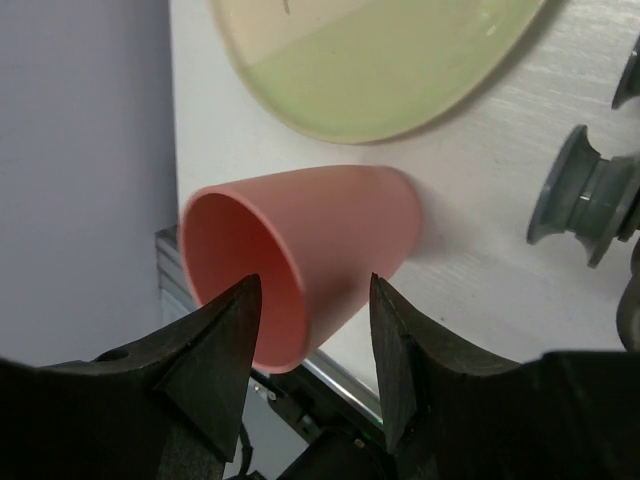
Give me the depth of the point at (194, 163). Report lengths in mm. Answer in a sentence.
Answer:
Relative to the camera, the point at (194, 163) sits at a depth of 335 mm.
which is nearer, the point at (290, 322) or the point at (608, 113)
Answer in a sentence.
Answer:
Checking the point at (290, 322) against the point at (608, 113), the one with less depth is the point at (608, 113).
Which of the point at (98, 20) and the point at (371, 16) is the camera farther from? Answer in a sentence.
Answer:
Comparing the point at (98, 20) with the point at (371, 16), the object at greater depth is the point at (98, 20).
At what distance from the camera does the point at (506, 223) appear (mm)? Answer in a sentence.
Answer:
From where the picture was taken, the point at (506, 223) is about 180 mm away.
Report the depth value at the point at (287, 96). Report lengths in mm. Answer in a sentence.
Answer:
Along the camera's viewing axis, the point at (287, 96) is 231 mm out.
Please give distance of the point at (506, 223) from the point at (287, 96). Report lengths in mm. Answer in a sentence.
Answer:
The segment joining the point at (506, 223) and the point at (287, 96) has a length of 141 mm.
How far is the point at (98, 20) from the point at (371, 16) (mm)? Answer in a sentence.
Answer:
Measured in 3D, the distance from the point at (98, 20) to the point at (371, 16) is 236 mm.
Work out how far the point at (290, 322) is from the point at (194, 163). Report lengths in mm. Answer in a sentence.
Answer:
Measured in 3D, the distance from the point at (290, 322) to the point at (194, 163) is 210 mm.
